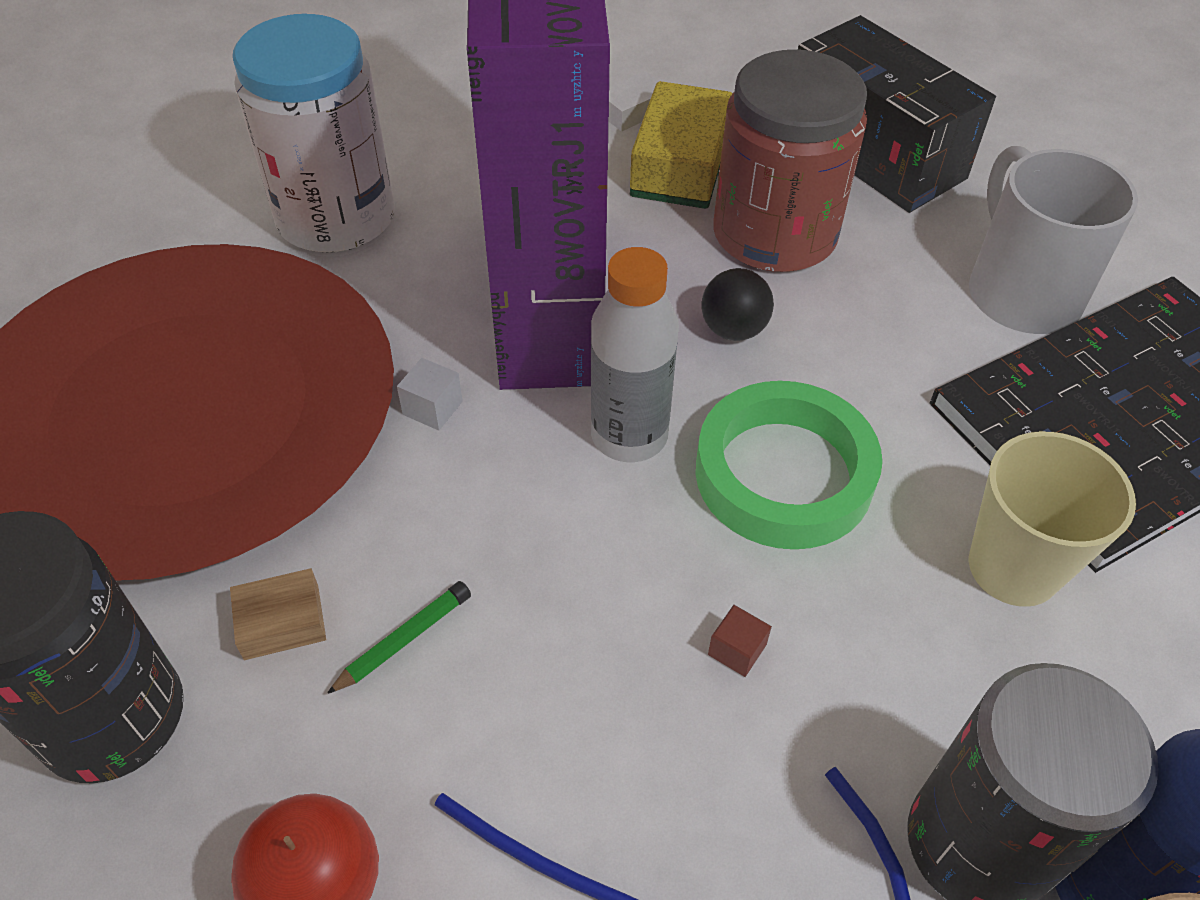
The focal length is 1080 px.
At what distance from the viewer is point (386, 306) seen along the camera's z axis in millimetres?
711

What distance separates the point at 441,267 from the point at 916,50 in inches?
14.69

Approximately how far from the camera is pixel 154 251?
2.357ft

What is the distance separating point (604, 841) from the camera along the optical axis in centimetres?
49.9

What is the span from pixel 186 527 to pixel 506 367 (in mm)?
202

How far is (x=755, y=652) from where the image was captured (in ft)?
1.766

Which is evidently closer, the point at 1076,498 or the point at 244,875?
the point at 244,875

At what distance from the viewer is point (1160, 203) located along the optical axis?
78.2 centimetres

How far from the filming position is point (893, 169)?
763mm

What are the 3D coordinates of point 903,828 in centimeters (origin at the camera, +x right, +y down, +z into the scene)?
(14.2, 17.7, 50.4)

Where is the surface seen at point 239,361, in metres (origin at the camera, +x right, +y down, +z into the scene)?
(-0.225, -0.055, 0.674)

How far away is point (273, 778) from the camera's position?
51.6 cm

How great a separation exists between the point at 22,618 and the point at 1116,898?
17.82 inches

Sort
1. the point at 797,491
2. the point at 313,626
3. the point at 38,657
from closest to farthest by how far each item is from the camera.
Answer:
the point at 38,657
the point at 313,626
the point at 797,491

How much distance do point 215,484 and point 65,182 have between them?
321 millimetres

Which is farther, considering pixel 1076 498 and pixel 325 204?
pixel 325 204

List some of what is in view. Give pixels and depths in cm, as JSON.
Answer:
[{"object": "mug", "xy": [1040, 251], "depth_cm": 65.3}, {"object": "box", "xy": [542, 179], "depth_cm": 54.2}]

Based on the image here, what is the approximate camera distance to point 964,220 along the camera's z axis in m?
0.769
